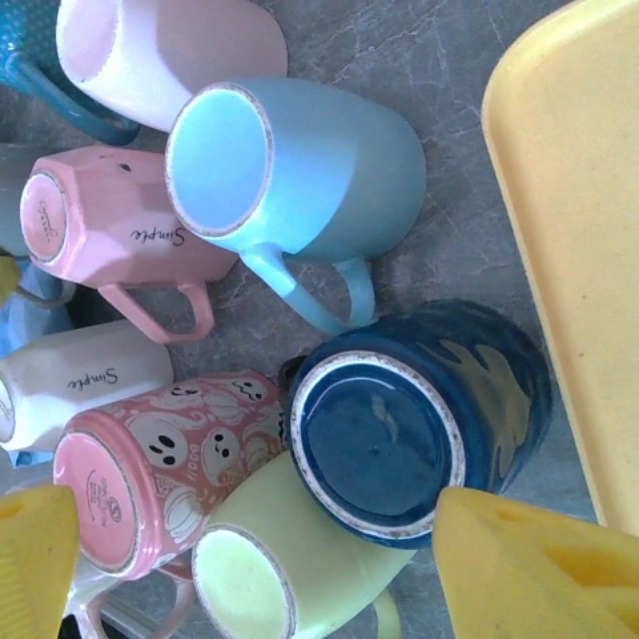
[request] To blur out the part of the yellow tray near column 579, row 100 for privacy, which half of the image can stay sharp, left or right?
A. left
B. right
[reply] A
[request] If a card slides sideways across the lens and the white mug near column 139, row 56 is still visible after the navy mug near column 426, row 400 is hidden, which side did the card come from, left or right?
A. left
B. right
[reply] B
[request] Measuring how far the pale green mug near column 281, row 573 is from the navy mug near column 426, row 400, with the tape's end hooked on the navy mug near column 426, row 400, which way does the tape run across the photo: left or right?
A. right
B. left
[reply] B
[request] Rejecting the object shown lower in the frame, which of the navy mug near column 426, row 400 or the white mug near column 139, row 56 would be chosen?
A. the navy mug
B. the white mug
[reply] B
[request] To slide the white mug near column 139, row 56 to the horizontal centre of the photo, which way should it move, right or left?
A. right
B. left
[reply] A
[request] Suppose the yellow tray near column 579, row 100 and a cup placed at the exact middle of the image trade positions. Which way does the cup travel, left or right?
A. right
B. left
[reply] A
